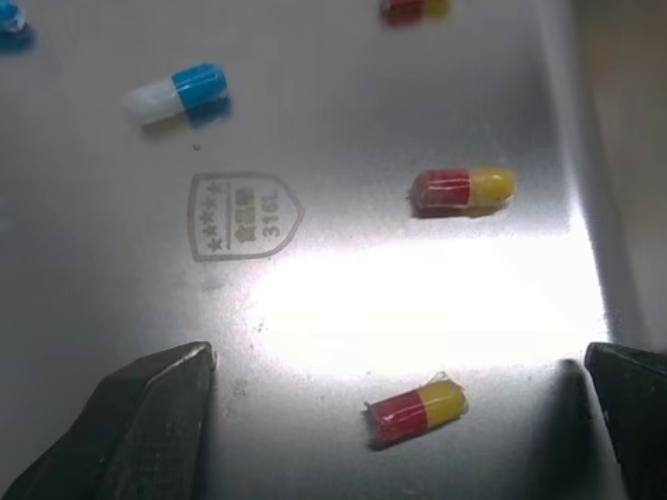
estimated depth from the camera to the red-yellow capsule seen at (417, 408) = 10 cm
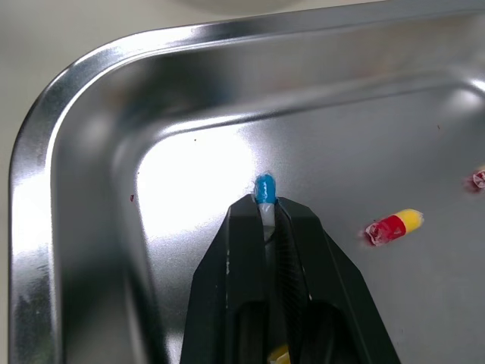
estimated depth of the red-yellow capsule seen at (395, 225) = 11 cm
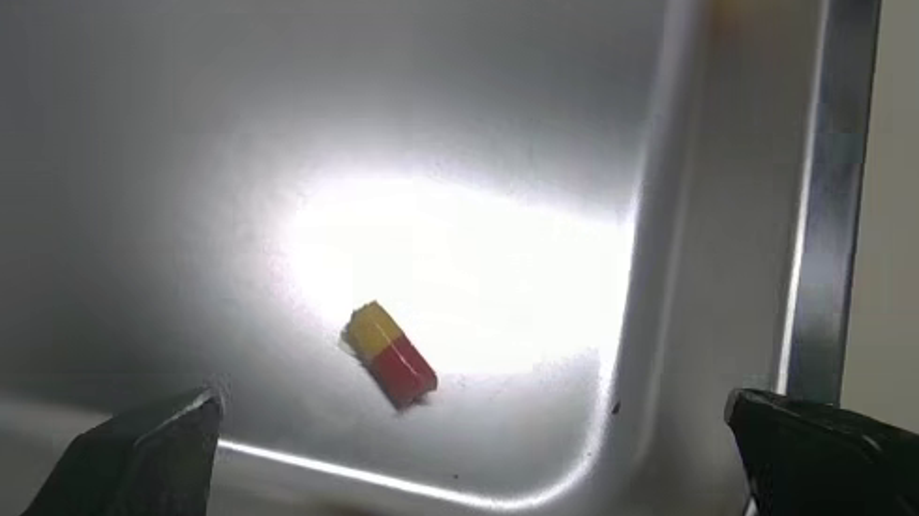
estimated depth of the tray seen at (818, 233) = 11 cm
